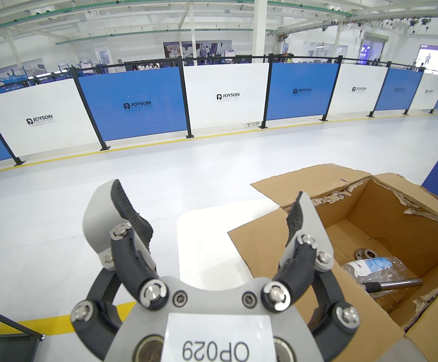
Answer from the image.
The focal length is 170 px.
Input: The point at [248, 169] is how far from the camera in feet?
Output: roughly 6.5 feet
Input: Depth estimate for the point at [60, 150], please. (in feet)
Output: roughly 7.9 feet
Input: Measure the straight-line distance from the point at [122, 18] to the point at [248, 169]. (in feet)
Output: roughly 27.2 feet
